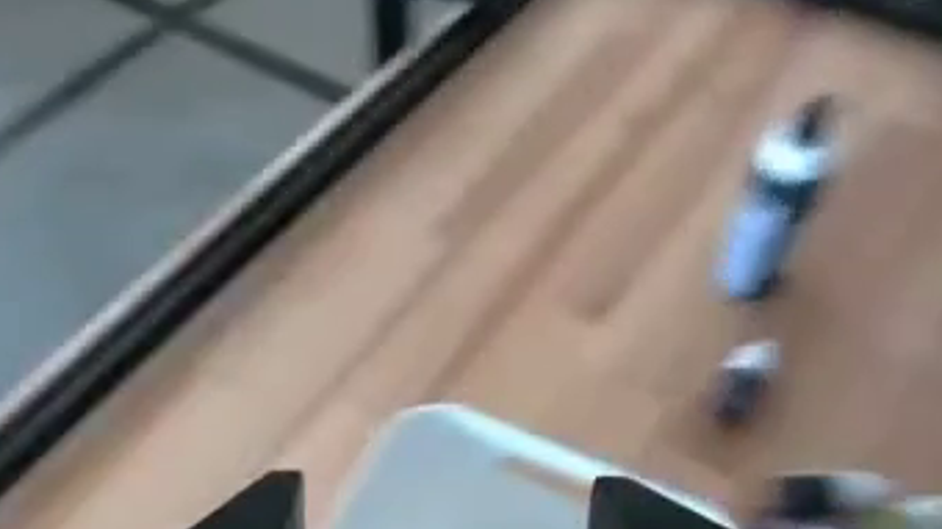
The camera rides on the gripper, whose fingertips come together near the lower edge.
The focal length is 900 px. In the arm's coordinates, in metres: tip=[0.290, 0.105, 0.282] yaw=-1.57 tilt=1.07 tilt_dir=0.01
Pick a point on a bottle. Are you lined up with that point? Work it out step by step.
Bottle: pixel (796, 150)
Spot straight below the gripper: below the picture
Gap right in the picture: about 0.176 m
Gap up in the picture: about 0.287 m
Picture right, in the arm's axes = (cos(yaw), sin(yaw)) = (cos(-1.57), sin(-1.57)) = (0.001, -1.000)
Picture up, in the arm's axes = (-sin(yaw), cos(yaw)) = (1.000, 0.001)
Move = gap right * picture right + gap up * picture up = 0.176 * (0.001, -1.000) + 0.287 * (1.000, 0.001) = (0.287, -0.176) m
Target = tip + move = (0.290, 0.105) + (0.287, -0.176) = (0.577, -0.071) m
Length of the move = sqrt(0.287^2 + (-0.176)^2) = 0.337 m
Lined up (within 0.02 m)? 0.337 >= 0.02, so no
